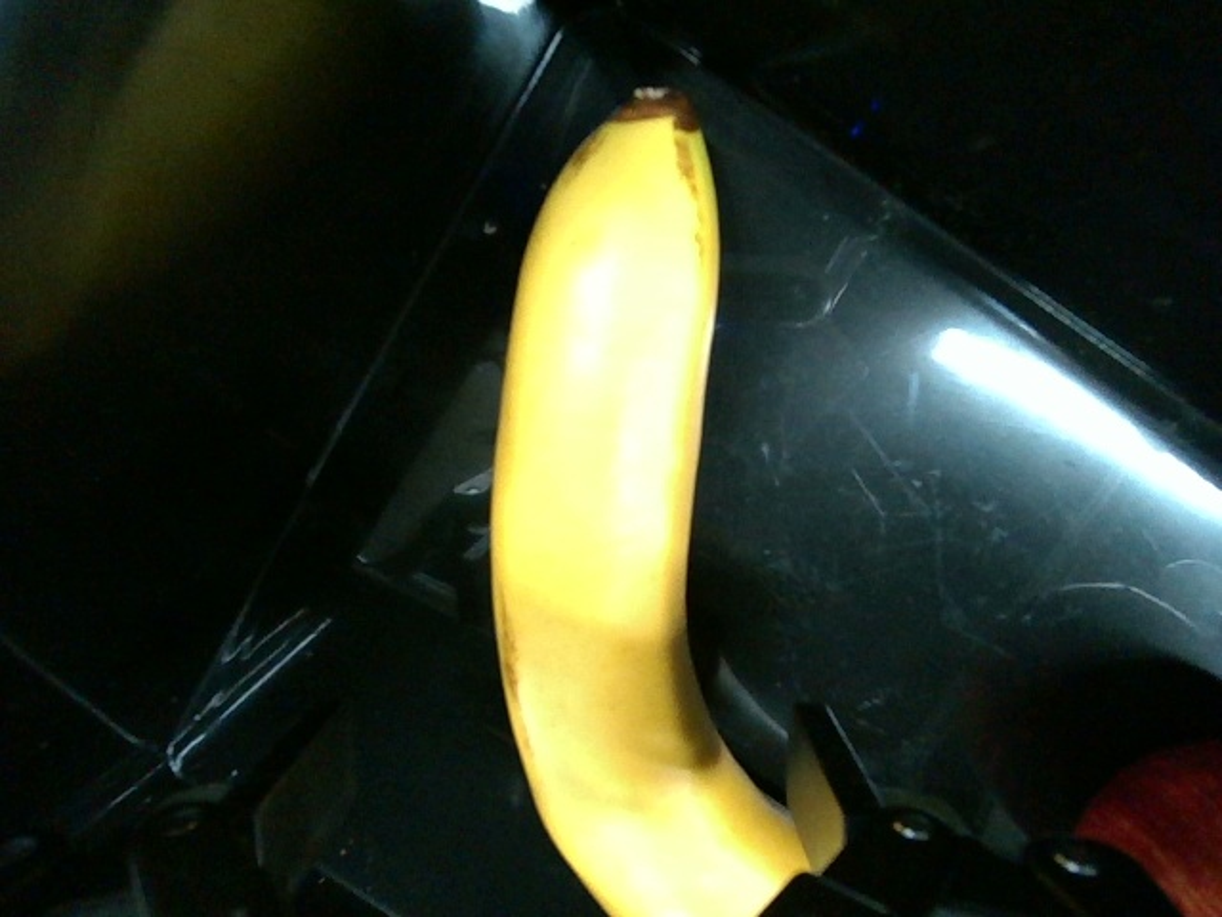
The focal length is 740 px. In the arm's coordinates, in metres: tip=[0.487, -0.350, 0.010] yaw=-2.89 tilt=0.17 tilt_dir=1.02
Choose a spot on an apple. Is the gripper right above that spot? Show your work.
Apple: at (1156, 841)
Where the gripper would land: (570, 746)
Offset right in the image ~ 0.113 m
Offset up in the image ~ -0.004 m
Image right, in the arm's axes = (cos(yaw), sin(yaw)) = (cos(-2.89), sin(-2.89)) = (-0.969, -0.249)
Image up, in the arm's axes = (-sin(yaw), cos(yaw)) = (0.249, -0.969)
Move = offset right * image right + offset up * image up = 0.113 * (-0.969, -0.249) + (-0.004) * (0.249, -0.969) = (-0.110, -0.024) m
Target = tip + move = (0.487, -0.350) + (-0.110, -0.024) = (0.377, -0.374) m
Distance to move = sqrt((-0.110)**2 + (-0.024)**2) = 0.113 m
Lined up (within 0.02 m)? 0.113 >= 0.02, so no
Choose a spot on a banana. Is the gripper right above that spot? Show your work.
Banana: at (602, 480)
Where the gripper would land: (570, 746)
Offset right in the image ~ 0.012 m
Offset up in the image ~ 0.067 m
Image right, in the arm's axes = (cos(yaw), sin(yaw)) = (cos(-2.89), sin(-2.89)) = (-0.969, -0.249)
Image up, in the arm's axes = (-sin(yaw), cos(yaw)) = (0.249, -0.969)
Move = offset right * image right + offset up * image up = 0.012 * (-0.969, -0.249) + 0.067 * (0.249, -0.969) = (0.005, -0.068) m
Target = tip + move = (0.487, -0.350) + (0.005, -0.068) = (0.492, -0.418) m
Distance to move = sqrt(0.005**2 + (-0.068)**2) = 0.068 m
Lined up (within 0.02 m)? 0.068 >= 0.02, so no
